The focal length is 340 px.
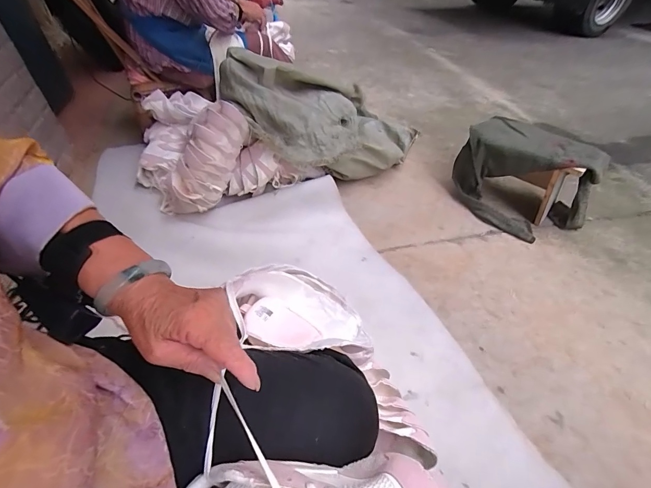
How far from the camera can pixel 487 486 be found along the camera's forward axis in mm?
615

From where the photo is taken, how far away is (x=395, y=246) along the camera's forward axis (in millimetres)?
1053

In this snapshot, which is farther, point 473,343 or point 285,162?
point 285,162

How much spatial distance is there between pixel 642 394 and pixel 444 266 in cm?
49.9

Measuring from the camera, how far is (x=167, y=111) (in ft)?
3.60

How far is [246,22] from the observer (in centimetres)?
129.2

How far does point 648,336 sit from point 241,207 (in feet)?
3.81

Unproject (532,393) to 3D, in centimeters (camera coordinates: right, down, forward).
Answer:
(45.0, 32.5, 74.3)

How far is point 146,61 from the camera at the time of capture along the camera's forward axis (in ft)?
3.83

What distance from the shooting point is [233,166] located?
1.04 meters

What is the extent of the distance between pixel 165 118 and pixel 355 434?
3.699 ft

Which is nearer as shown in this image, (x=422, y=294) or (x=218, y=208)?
(x=422, y=294)

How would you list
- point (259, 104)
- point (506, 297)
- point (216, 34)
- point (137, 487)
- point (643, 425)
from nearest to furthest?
point (137, 487), point (643, 425), point (506, 297), point (259, 104), point (216, 34)

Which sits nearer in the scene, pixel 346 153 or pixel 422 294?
pixel 422 294

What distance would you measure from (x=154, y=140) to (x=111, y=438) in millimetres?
1086

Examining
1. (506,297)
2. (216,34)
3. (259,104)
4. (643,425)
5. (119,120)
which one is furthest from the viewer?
(119,120)

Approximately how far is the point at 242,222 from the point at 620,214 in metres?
1.40

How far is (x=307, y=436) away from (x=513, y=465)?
0.52 meters

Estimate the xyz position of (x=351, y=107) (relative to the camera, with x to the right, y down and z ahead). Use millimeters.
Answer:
(91, -490, 1215)

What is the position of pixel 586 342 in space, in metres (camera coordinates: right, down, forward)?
(0.638, 0.240, 0.835)

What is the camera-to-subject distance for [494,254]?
1.04 meters

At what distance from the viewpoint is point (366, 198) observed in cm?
120.9

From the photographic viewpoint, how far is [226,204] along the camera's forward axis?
1107 millimetres
